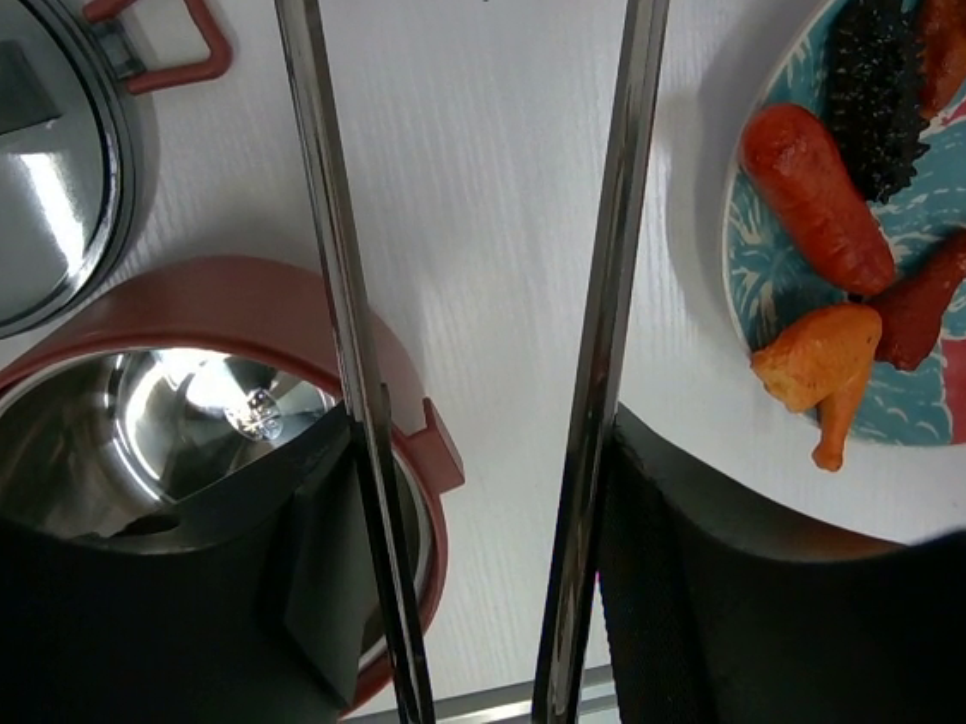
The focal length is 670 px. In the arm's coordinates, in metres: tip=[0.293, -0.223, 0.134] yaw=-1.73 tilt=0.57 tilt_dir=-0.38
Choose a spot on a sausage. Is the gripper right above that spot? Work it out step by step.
Sausage: at (793, 162)
Spot straight below the gripper: (441, 268)
Offset right in the picture ≈ 0.109 m
Offset up in the picture ≈ 0.043 m
Picture right, in the arm's axes = (cos(yaw), sin(yaw)) = (cos(-1.73), sin(-1.73)) = (-0.159, -0.987)
Picture up, in the arm's axes = (-sin(yaw), cos(yaw)) = (0.987, -0.159)
Move = offset right × picture right + offset up × picture up = 0.109 × (-0.159, -0.987) + 0.043 × (0.987, -0.159) = (0.025, -0.114) m
Goal = tip + move = (0.293, -0.223) + (0.025, -0.114) = (0.318, -0.337) m
Length of the move = √(0.025² + (-0.114)²) = 0.117 m
Lined up (within 0.02 m)? 0.117 ≥ 0.02, so no
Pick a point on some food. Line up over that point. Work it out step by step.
Food: at (915, 304)
Spot straight below the gripper: (441, 268)
Offset right in the picture ≈ 0.185 m
Offset up in the picture ≈ -0.016 m
Picture right, in the arm's axes = (cos(yaw), sin(yaw)) = (cos(-1.73), sin(-1.73)) = (-0.159, -0.987)
Picture up, in the arm's axes = (-sin(yaw), cos(yaw)) = (0.987, -0.159)
Move = offset right × picture right + offset up × picture up = 0.185 × (-0.159, -0.987) + (-0.016) × (0.987, -0.159) = (-0.045, -0.180) m
Goal = tip + move = (0.293, -0.223) + (-0.045, -0.180) = (0.248, -0.403) m
Length of the move = √((-0.045)² + (-0.180)²) = 0.186 m
Lined up before the move (within 0.02 m)? 0.186 ≥ 0.02, so no
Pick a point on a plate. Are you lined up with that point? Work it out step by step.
Plate: at (956, 398)
Spot straight below the gripper: (441, 268)
Offset right in the picture ≈ 0.222 m
Offset up in the picture ≈ -0.064 m
Picture right, in the arm's axes = (cos(yaw), sin(yaw)) = (cos(-1.73), sin(-1.73)) = (-0.159, -0.987)
Picture up, in the arm's axes = (-sin(yaw), cos(yaw)) = (0.987, -0.159)
Move = offset right × picture right + offset up × picture up = 0.222 × (-0.159, -0.987) + (-0.064) × (0.987, -0.159) = (-0.098, -0.209) m
Goal = tip + move = (0.293, -0.223) + (-0.098, -0.209) = (0.195, -0.432) m
Length of the move = √((-0.098)² + (-0.209)²) = 0.231 m
Lined up (within 0.02 m)? 0.231 ≥ 0.02, so no
